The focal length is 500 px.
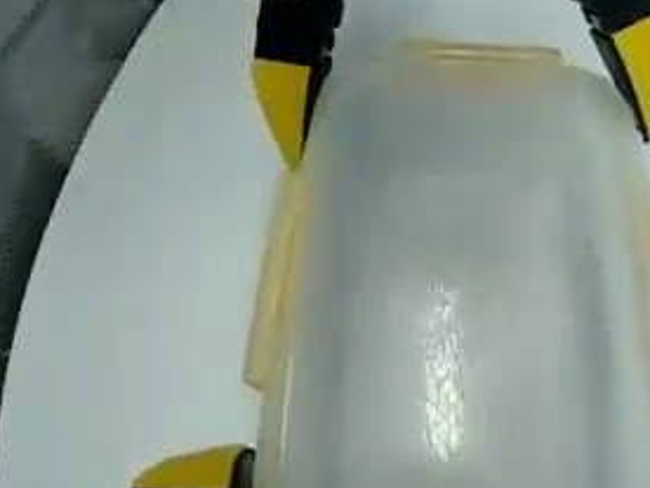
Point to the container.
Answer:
(465, 319)

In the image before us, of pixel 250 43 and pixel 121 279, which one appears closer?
pixel 121 279

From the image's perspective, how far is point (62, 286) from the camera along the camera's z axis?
0.775ft

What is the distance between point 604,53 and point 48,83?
32.3cm

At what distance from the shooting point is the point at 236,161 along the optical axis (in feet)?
0.823

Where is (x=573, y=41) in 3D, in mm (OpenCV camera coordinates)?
(146, -125, 255)

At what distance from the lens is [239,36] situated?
11.92 inches

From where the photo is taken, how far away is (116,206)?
0.831 feet

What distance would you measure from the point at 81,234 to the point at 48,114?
103 millimetres

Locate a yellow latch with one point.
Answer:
(272,274)

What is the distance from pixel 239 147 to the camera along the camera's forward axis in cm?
25.6

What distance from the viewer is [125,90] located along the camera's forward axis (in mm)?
299

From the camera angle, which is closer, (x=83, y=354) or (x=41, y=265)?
(x=83, y=354)

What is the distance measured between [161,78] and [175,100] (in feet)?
0.091

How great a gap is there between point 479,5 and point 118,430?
31.3 cm

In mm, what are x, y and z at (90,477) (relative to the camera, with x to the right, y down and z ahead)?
(-112, 102, 188)

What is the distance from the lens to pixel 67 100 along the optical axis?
0.300 m

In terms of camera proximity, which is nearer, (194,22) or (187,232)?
(187,232)

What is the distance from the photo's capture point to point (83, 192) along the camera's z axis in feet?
0.864
